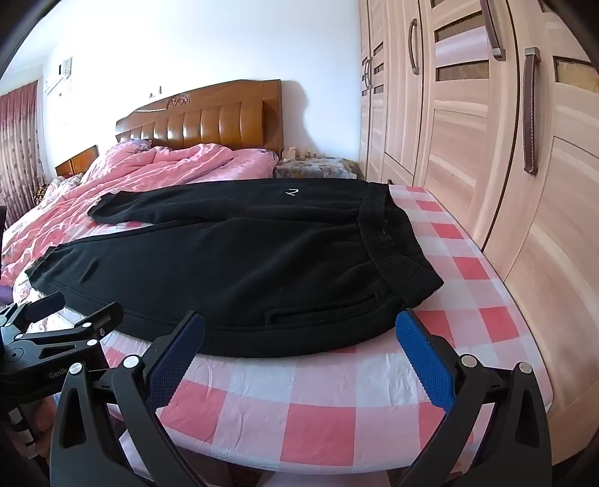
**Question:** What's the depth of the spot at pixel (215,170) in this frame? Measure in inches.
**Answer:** The depth is 47.0 in.

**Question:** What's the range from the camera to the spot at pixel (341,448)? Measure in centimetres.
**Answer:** That's 13.5 cm.

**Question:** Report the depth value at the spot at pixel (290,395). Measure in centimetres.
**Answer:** About 17.9 cm from the camera.

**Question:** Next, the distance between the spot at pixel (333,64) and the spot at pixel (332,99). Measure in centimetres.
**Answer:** ~30.3 cm

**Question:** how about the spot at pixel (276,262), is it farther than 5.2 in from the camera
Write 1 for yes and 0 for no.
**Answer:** 1

